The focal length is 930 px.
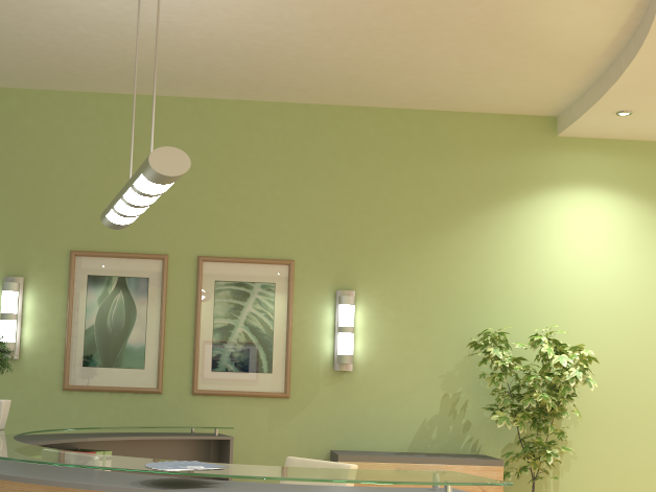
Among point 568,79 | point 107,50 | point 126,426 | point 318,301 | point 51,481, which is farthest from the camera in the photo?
point 318,301

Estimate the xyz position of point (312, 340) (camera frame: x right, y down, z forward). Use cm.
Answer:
(-11, 68, 666)

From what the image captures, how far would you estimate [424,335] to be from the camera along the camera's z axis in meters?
6.76

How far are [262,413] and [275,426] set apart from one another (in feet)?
0.43

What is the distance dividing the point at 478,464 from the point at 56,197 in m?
3.49

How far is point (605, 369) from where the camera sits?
687 centimetres

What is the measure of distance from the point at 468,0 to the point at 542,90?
163cm

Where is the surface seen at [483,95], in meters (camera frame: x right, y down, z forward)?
(1.09, -1.05, 6.66)

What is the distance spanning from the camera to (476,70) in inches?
242

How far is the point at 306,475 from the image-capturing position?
288cm

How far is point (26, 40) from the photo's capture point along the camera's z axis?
576 centimetres

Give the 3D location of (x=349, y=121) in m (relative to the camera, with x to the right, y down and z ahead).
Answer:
(0.16, -0.92, 6.93)

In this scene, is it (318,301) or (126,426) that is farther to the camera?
(318,301)

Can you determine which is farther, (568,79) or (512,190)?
(512,190)

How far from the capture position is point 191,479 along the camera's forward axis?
3.18m

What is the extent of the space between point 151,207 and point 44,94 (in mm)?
1137

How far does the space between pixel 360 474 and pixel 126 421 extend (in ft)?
12.5

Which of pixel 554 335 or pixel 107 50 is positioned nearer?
pixel 107 50

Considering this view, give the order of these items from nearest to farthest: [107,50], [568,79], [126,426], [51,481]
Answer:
1. [51,481]
2. [126,426]
3. [107,50]
4. [568,79]

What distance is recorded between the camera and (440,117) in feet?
23.0

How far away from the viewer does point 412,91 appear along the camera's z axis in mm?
6598

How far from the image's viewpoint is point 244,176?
6.79 metres

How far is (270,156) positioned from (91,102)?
1.35 meters
